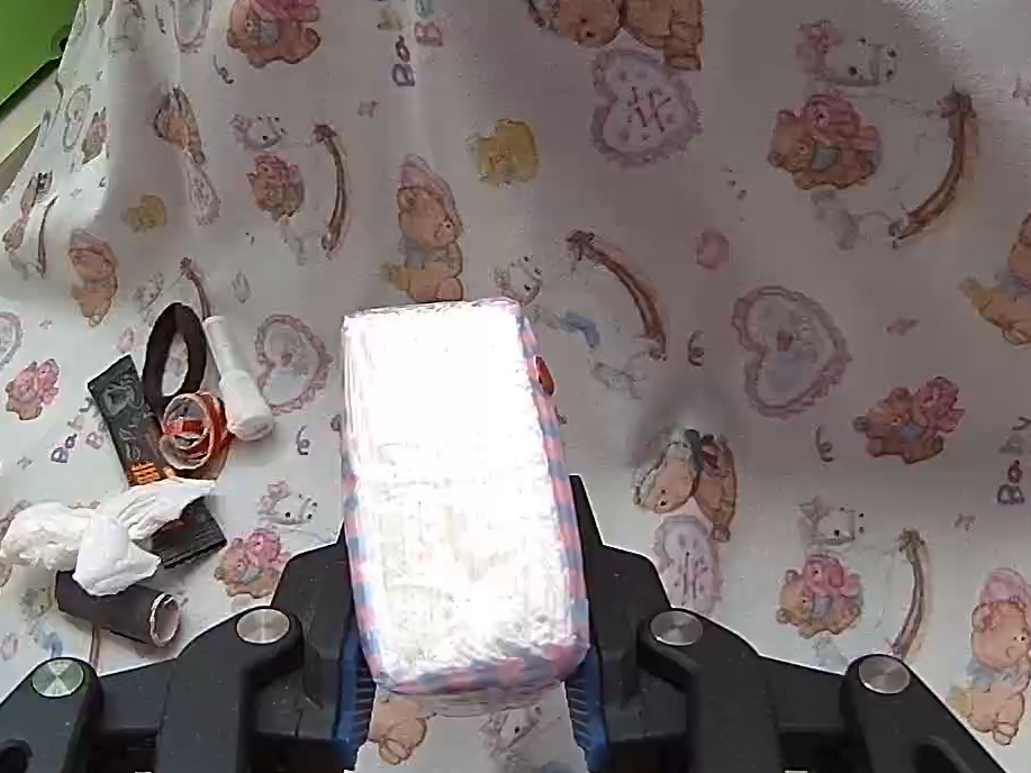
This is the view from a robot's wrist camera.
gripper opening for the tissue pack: 2.8 centimetres.
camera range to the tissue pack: 8.4 centimetres.
